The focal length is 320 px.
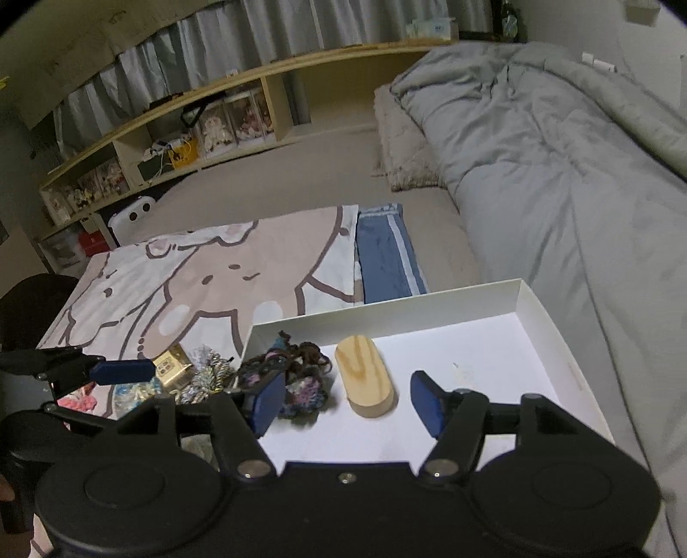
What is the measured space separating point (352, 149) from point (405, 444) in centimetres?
83.9

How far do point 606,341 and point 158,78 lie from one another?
1.774m

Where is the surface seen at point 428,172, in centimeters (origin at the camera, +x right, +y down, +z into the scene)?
(17.2, -27.8, 65.3)

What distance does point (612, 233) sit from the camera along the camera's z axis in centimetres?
24.3

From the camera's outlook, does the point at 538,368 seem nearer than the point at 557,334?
No

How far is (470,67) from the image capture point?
52.6 centimetres

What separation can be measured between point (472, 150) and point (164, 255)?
0.645 metres

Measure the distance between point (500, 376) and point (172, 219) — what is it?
846 millimetres

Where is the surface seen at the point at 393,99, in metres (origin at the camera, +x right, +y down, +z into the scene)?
(0.114, -0.525, 0.721)

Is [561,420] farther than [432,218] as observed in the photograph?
No

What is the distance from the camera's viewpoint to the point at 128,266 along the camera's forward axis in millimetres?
601

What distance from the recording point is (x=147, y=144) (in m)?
1.123

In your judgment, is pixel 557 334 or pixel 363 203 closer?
pixel 557 334

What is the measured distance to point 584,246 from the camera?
0.272 m

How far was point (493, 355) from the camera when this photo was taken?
31.4cm

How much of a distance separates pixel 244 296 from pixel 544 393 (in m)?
0.418

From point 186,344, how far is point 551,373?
0.458 meters

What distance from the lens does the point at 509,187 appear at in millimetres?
404

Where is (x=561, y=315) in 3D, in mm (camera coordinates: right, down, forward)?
(216, 17, 277)

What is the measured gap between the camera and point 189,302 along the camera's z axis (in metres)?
0.478

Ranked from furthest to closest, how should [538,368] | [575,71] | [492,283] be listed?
[575,71]
[492,283]
[538,368]

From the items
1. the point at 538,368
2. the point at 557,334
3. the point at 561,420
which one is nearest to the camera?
the point at 561,420

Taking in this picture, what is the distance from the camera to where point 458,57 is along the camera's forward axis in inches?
21.63
